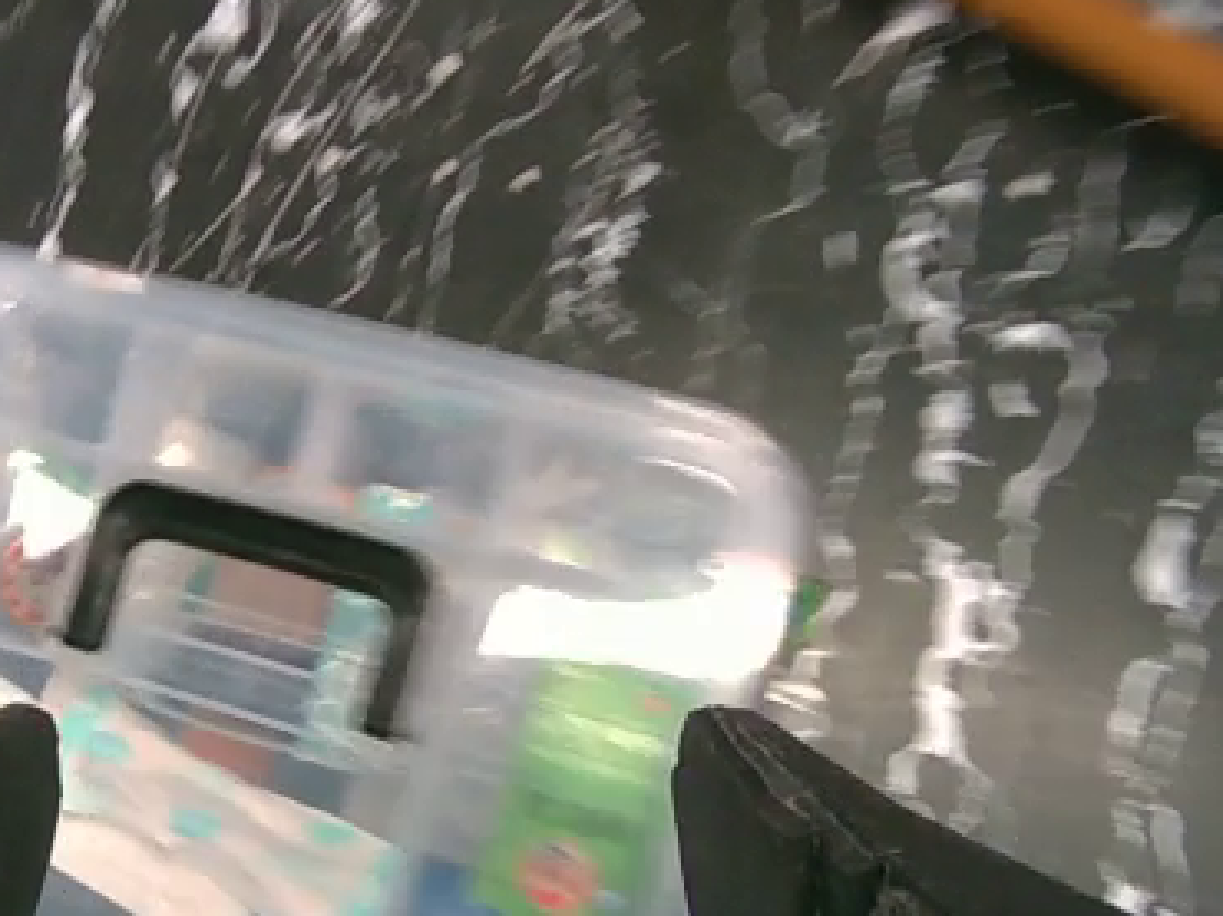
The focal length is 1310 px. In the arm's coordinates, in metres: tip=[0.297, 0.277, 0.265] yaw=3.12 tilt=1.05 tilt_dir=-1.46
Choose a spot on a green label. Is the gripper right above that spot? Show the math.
Green label: pixel (570, 861)
Going straight down, the gripper lands at: (506, 758)
Gap right in the image: about 0.012 m
Gap up in the image: about -0.022 m
Image right, in the arm's axes = (cos(yaw), sin(yaw)) = (cos(3.12), sin(3.12)) = (-1.000, 0.022)
Image up, in the arm's axes = (-sin(yaw), cos(yaw)) = (-0.022, -1.000)
Move = gap right * image right + gap up * image up = 0.012 * (-1.000, 0.022) + (-0.022) * (-0.022, -1.000) = (-0.012, 0.022) m
Goal = tip + move = (0.297, 0.277) + (-0.012, 0.022) = (0.285, 0.299) m
Length of the move = sqrt((-0.012)^2 + 0.022^2) = 0.025 m
Lined up (within 0.02 m)? 0.025 >= 0.02, so no
